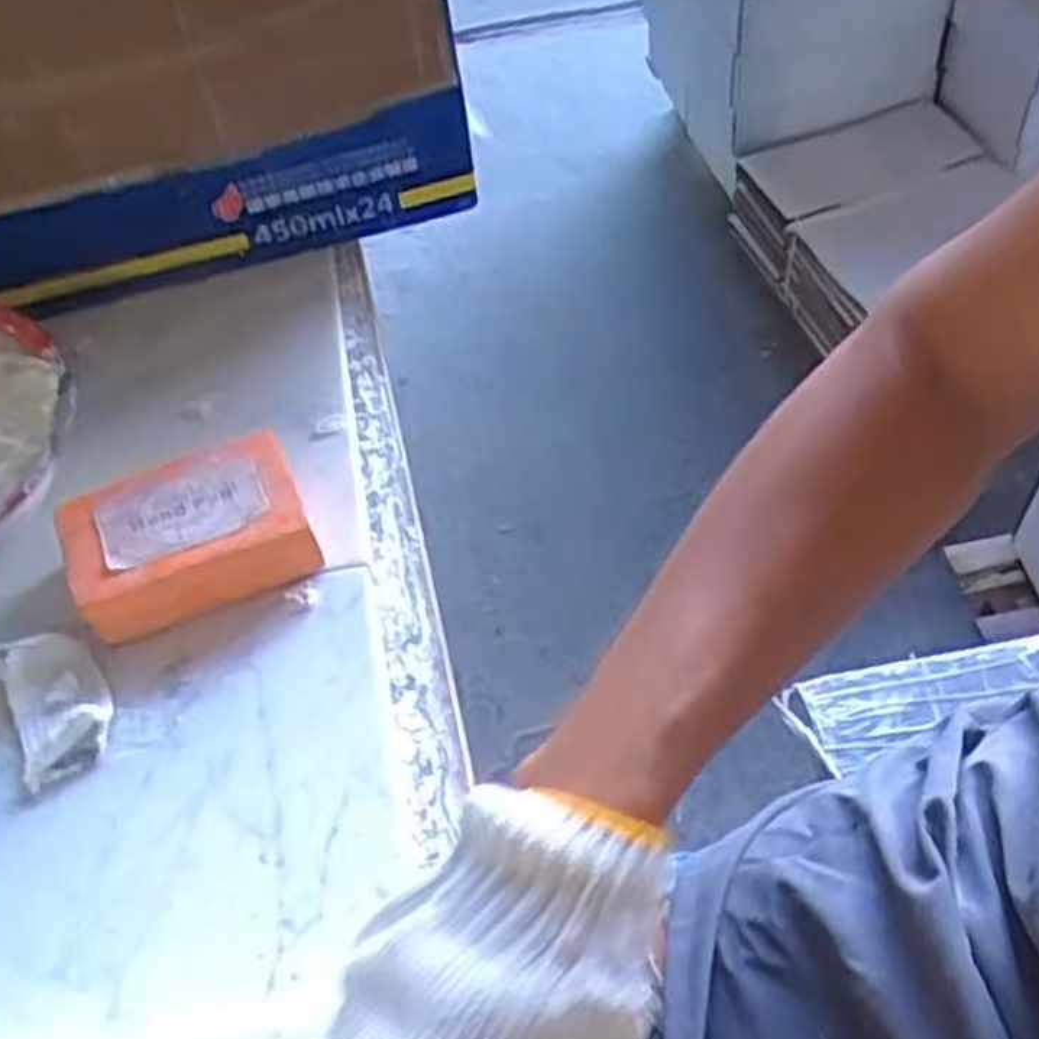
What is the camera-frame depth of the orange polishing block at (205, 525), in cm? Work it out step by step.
Opposite edges: (67, 585), (303, 500)
Physical size across the view ≈ 10.4 cm
Apparent size = √((303 - 67)² + (585 - 500)²) = 251 px
Focal length ≈ 1080 px
Distance from the camera = focal length · physical size / apparent size = 1080 · 10.4 / 251 = 44.7 cm
